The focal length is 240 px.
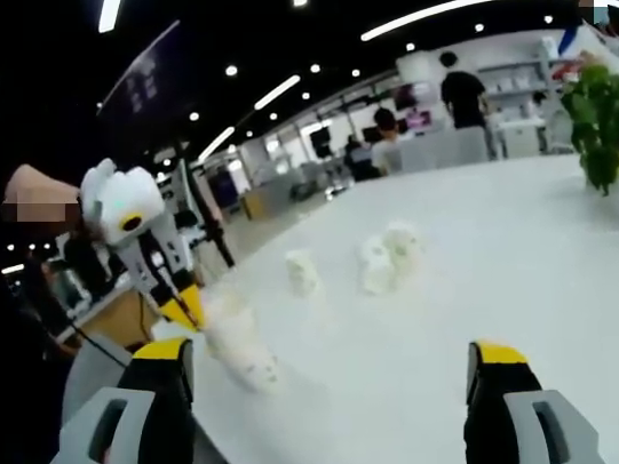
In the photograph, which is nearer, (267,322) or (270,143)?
(267,322)

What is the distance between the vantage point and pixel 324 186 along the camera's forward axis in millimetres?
5194

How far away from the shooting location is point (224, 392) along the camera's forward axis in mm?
274

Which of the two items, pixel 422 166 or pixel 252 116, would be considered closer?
pixel 422 166

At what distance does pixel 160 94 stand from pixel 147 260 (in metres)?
0.655

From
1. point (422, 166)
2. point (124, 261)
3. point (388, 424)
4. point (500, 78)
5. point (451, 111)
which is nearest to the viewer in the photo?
point (388, 424)

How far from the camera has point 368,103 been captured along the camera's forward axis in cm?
478.6

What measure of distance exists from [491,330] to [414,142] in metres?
1.049

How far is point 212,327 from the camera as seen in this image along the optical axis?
22.5 centimetres

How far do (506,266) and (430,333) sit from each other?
0.169m

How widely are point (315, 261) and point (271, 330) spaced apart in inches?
9.25

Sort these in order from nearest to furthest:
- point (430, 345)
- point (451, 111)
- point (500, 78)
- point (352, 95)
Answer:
1. point (430, 345)
2. point (451, 111)
3. point (500, 78)
4. point (352, 95)

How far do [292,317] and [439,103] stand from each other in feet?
10.727

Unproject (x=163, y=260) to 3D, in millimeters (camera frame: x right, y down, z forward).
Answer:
(-167, 31, 239)

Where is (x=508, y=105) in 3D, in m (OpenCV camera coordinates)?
(3.554, -2.368, 2.830)

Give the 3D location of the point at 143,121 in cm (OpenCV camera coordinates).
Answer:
(-57.4, -37.5, 62.1)

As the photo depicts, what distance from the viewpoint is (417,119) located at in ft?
8.653

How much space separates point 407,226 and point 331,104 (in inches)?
210.71

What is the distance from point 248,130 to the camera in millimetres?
5004

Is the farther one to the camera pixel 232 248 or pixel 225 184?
pixel 225 184

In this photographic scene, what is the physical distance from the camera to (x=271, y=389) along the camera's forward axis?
24.7 centimetres

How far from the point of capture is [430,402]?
0.165m

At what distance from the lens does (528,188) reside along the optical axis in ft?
1.492
